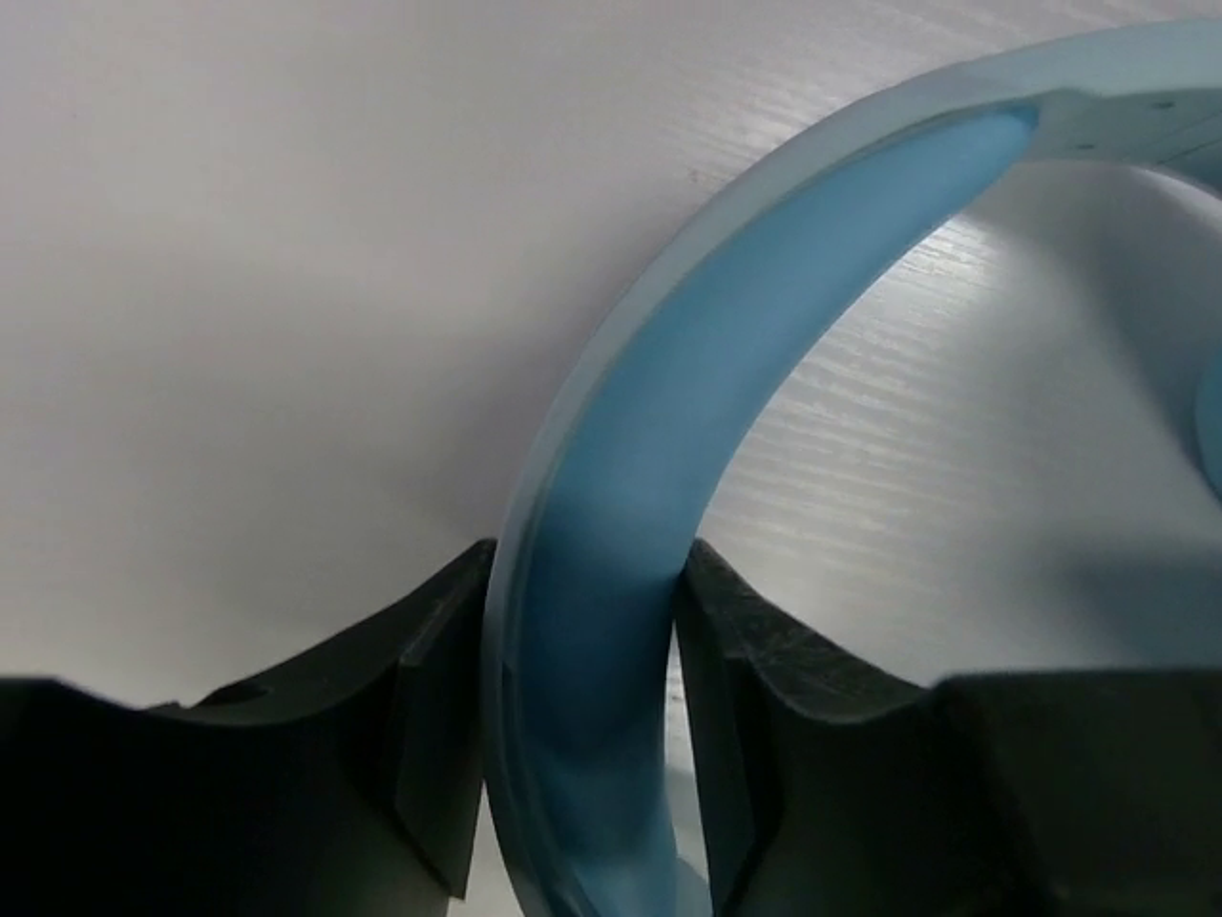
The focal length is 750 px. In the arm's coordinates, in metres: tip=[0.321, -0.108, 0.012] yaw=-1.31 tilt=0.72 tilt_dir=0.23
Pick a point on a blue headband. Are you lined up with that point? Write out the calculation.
Blue headband: at (611, 459)
Where the gripper would land if lowered straight down: (587, 550)
Offset right in the picture ≈ 0.004 m
Offset up in the picture ≈ 0.024 m
Picture right, in the arm's axes = (cos(yaw), sin(yaw)) = (cos(-1.31), sin(-1.31)) = (0.258, -0.966)
Picture up, in the arm's axes = (-sin(yaw), cos(yaw)) = (0.966, 0.258)
Move = offset right × picture right + offset up × picture up = 0.004 × (0.258, -0.966) + 0.024 × (0.966, 0.258) = (0.024, 0.002) m
New position = tip + move = (0.321, -0.108) + (0.024, 0.002) = (0.345, -0.106) m
Length of the move = √(0.024² + 0.002²) = 0.024 m
Lined up (within 0.02 m)? 0.024 ≥ 0.02, so no
